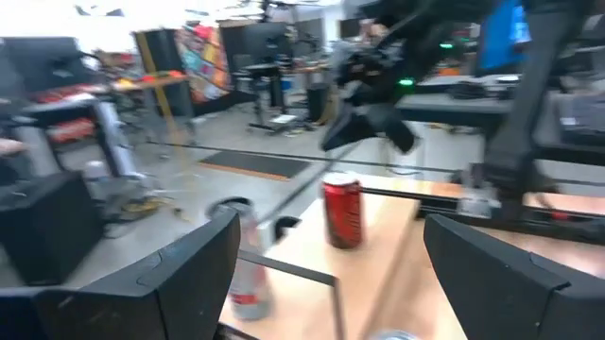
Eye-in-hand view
What would a ruler say the red can is, lengthwise? Measure in centimetres. Roughly is fine. Reply in plain English.
Best guess, 13 cm.
How much is the width of the red can? Measure in centimetres. Roughly is fine. Reply in plain English.
Probably around 6 cm.
